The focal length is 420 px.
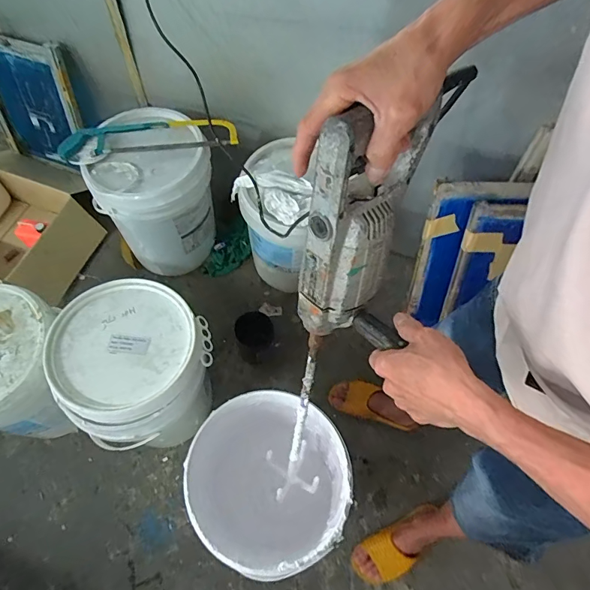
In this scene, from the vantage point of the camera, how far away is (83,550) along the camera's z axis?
1.013 m

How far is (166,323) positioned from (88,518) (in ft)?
2.038

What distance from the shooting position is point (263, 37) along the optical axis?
989 mm

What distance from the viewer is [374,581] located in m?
1.022

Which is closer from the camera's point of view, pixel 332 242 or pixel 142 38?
pixel 332 242

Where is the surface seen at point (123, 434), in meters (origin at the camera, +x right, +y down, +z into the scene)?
(-0.336, 0.271, 0.789)

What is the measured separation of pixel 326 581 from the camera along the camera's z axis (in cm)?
102.9

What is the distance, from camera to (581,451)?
0.310m

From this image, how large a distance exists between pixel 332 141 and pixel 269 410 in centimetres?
84.9

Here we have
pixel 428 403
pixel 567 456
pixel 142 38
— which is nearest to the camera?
pixel 567 456

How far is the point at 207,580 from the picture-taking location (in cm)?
99.7

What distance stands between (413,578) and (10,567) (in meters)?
0.987

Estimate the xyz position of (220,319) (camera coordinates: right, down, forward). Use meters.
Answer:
(-0.245, 0.079, 1.336)

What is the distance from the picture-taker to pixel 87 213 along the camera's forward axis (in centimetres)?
133.6

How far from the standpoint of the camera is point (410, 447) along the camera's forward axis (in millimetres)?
1134

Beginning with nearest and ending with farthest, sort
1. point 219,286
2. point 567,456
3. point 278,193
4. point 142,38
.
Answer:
1. point 567,456
2. point 278,193
3. point 142,38
4. point 219,286

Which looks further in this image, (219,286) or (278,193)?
(219,286)

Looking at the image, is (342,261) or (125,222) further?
(125,222)

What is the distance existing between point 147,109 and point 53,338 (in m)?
0.685

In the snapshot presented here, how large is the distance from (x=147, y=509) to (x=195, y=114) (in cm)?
107.8

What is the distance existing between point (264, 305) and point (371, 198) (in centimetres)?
94.8

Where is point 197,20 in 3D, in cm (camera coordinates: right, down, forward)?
(-21.7, -60.7, 90.6)

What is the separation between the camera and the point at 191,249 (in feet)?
4.209
